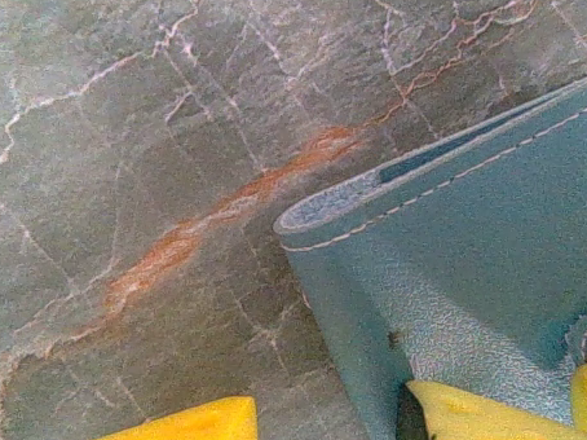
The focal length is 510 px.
Operator: i need the depth for the surface at (x=61, y=378)
Report lengths in cm.
Robot: 9.3
Operator: Range to the surface at (x=539, y=210), in cm?
Robot: 8.4
Operator: What's the distance between the surface at (x=144, y=300) and the surface at (x=202, y=438), in cm?
Robot: 2.9
Operator: Is the surface at (x=144, y=300) nearer than 5.4 cm to the camera or not?
Robot: No.
Operator: What's the z-distance of the surface at (x=202, y=438) from the camera, in cm?
Robot: 7.3
Operator: how far is it the surface at (x=539, y=210) to the surface at (x=61, y=378)
Report lengths in cm.
Robot: 8.9
